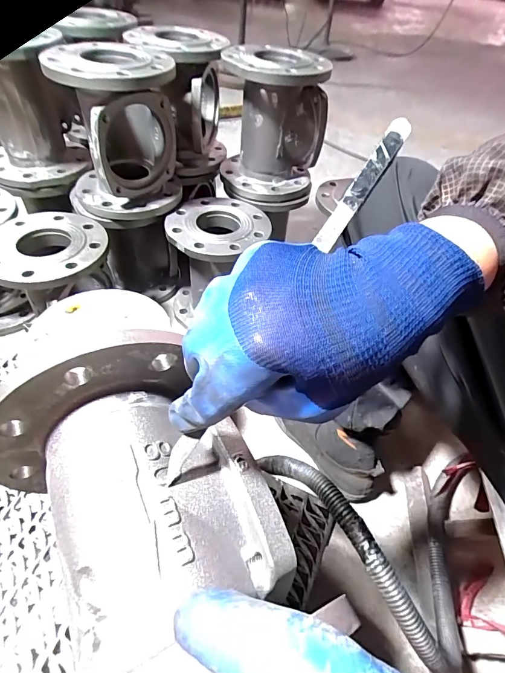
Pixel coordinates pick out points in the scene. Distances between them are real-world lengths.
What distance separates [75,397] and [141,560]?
121 millimetres

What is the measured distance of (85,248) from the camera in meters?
0.617

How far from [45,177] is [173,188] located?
24.1 centimetres

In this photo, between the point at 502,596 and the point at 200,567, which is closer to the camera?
the point at 200,567

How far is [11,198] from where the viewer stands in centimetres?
71.4

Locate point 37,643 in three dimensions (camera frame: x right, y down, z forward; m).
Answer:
(-0.171, 0.244, 0.302)

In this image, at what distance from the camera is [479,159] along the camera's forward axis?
0.697ft

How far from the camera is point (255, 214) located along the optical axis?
2.469 feet

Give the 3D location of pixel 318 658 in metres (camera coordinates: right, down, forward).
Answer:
(0.023, 0.113, 0.134)

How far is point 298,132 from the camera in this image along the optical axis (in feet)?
2.385

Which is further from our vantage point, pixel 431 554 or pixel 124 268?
pixel 124 268

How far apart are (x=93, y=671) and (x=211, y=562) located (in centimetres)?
7.3

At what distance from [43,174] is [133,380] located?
631mm

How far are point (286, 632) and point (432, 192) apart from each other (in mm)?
242

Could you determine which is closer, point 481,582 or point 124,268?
point 481,582

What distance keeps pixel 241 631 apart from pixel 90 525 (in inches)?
4.77

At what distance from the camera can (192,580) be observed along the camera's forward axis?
0.206 metres

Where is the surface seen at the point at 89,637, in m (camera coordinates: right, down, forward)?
(-0.085, 0.157, 0.198)

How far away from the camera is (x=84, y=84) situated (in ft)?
1.658

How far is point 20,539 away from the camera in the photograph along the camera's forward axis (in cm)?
35.1

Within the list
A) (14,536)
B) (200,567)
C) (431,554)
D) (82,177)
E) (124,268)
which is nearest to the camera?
(200,567)

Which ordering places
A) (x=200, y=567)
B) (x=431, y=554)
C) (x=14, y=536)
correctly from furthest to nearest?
(x=431, y=554) > (x=14, y=536) > (x=200, y=567)

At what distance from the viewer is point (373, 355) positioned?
0.567ft
